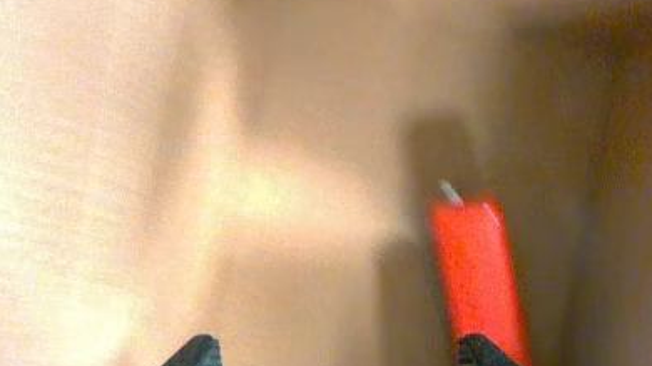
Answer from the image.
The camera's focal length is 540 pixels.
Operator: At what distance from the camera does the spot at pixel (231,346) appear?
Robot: 20.7 cm.
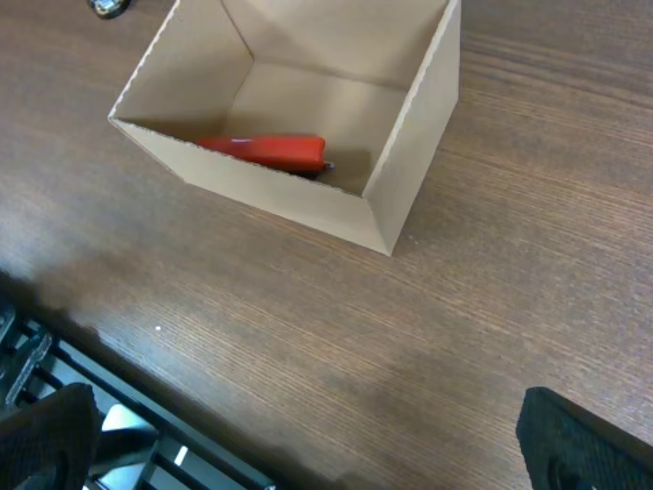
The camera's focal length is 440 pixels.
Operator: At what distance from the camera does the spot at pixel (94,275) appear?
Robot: 37.8 cm.
